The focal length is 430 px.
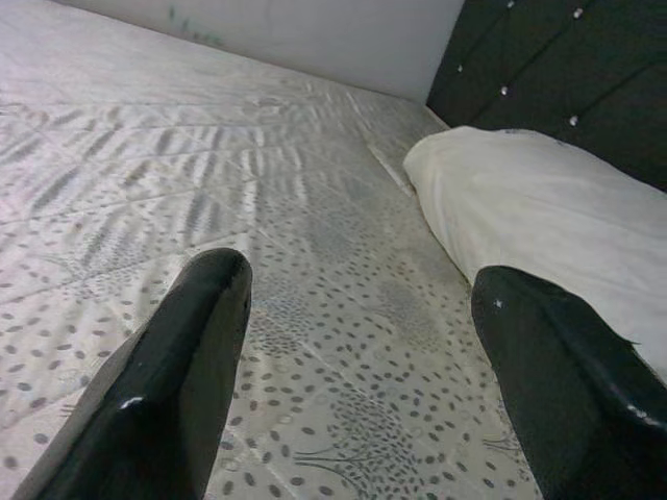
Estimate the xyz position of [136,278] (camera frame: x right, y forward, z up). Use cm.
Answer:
(-17.1, 35.3, -2.3)

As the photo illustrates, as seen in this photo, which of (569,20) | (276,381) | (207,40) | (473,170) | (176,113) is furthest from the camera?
(207,40)

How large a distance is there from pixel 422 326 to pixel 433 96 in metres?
1.047

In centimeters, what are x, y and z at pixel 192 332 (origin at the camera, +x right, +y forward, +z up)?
(-2.3, 6.7, -1.3)

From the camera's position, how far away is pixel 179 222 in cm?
43.9

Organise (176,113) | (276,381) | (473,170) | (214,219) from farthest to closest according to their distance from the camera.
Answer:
(176,113) > (473,170) > (214,219) > (276,381)

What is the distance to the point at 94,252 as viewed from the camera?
36.4cm

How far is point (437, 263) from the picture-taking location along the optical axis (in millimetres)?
553

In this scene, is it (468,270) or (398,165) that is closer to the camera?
(468,270)

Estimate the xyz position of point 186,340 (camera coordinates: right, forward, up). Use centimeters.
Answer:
(-2.4, 6.5, -1.4)

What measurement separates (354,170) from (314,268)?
329 millimetres

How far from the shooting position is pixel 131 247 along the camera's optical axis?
0.384 metres

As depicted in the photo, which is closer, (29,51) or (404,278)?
(404,278)

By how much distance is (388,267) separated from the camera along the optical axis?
1.637 ft

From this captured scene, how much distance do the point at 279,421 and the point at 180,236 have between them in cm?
22.1

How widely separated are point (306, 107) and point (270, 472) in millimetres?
833

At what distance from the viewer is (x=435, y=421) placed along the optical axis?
0.324 meters

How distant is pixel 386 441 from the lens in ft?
0.967

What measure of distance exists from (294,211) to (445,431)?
31.5 cm

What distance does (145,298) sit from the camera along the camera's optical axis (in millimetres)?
337

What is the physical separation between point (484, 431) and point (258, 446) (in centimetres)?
17.8

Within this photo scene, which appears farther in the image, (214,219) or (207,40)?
(207,40)

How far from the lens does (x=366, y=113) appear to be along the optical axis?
1.065 meters
